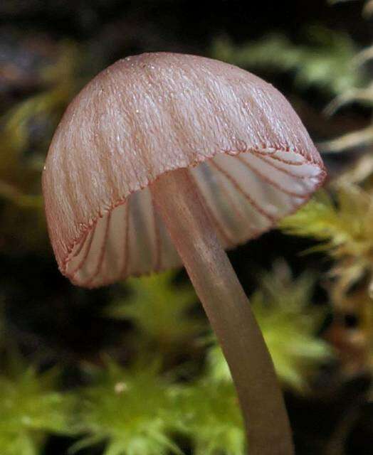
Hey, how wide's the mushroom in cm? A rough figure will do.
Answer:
1 cm
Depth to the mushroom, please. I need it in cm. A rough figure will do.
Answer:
5 cm
